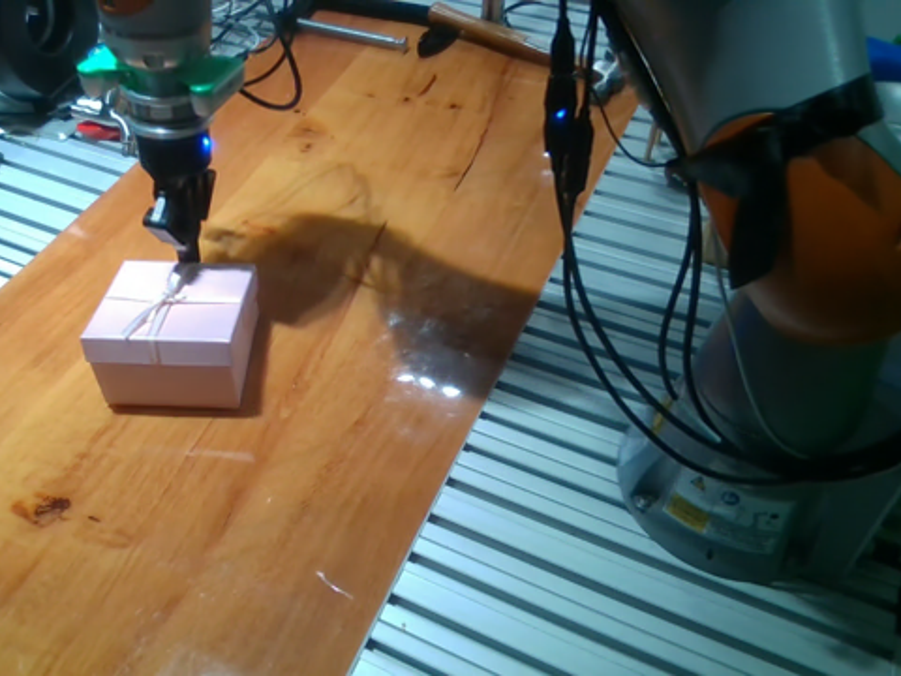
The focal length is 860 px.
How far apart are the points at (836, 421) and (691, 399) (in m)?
0.10
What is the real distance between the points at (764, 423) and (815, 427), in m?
0.04
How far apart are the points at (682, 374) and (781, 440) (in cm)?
9.4
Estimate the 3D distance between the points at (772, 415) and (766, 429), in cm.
1.1
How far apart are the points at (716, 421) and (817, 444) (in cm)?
7.2
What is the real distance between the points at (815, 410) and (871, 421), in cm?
4.6
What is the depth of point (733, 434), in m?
0.68
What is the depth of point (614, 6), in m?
0.55
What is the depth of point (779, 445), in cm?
65.9
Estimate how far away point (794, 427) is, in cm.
65.2
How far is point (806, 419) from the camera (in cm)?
65.0
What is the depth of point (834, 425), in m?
0.65
